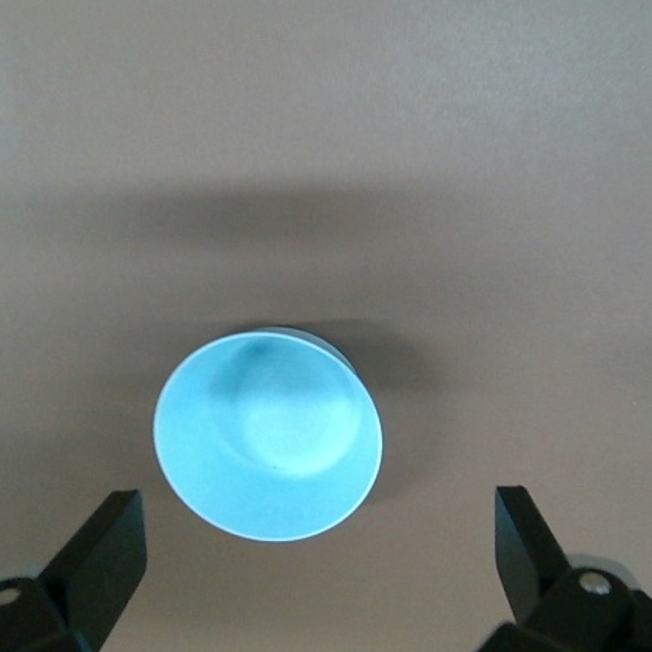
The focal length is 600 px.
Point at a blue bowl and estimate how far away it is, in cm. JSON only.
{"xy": [268, 436], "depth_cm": 35.5}
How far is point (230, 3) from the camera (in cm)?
30.2
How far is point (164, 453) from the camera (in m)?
0.318
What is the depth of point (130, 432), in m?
0.366
